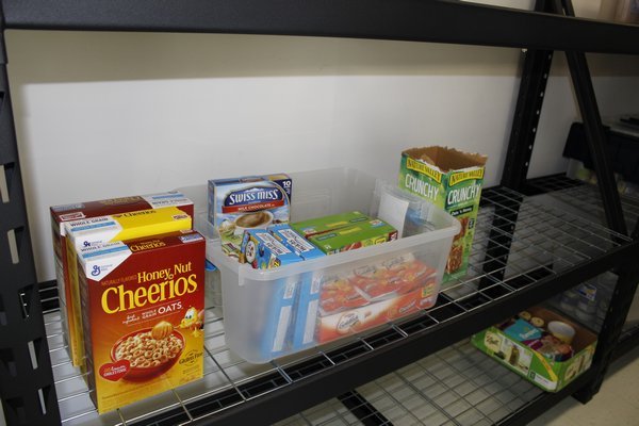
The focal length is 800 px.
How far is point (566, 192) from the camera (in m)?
2.489
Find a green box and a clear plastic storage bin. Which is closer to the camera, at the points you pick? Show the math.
Green box: pixel (447, 193), depth ~ 167.1 cm
Clear plastic storage bin: pixel (330, 277), depth ~ 146.3 cm
Compare the depths: 146.3 < 167.1
Answer: clear plastic storage bin
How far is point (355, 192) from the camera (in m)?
1.840
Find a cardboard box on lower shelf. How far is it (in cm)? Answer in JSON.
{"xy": [536, 351], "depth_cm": 226.1}
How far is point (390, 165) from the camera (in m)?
2.081
